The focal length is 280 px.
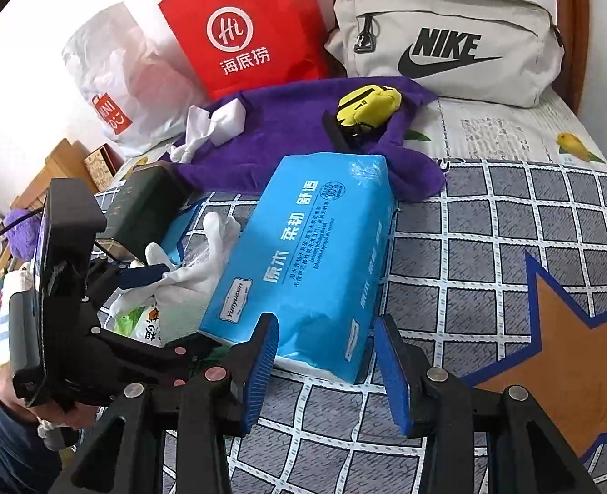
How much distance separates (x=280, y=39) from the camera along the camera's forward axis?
1.114 feet

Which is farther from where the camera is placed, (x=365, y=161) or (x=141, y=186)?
(x=141, y=186)

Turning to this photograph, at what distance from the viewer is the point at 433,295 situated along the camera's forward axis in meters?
0.176

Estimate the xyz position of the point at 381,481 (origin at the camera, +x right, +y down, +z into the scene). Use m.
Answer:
(0.038, 0.125, 0.106)

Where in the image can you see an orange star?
[582,368]

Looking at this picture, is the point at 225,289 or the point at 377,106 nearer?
the point at 225,289

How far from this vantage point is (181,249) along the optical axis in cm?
28.9

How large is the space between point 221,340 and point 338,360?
0.068 m

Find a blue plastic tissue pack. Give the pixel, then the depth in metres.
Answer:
(302, 254), 0.158 metres

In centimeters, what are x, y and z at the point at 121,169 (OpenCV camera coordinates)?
(-43.4, -18.0, 54.1)

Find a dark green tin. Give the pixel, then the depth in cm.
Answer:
(144, 204), 28.1 cm

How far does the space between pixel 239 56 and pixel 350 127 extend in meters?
0.268

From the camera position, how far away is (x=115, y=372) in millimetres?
118

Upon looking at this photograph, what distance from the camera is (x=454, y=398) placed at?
61 mm

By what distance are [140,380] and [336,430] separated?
0.120m

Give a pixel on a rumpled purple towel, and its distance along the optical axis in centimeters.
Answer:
(294,121), 36.6 centimeters

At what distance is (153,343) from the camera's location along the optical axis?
0.202 metres

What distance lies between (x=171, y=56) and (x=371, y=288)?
0.648m

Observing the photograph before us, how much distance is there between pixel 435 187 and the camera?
21.8 cm

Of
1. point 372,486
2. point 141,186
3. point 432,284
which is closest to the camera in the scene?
point 372,486

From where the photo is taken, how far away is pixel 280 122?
37.6cm
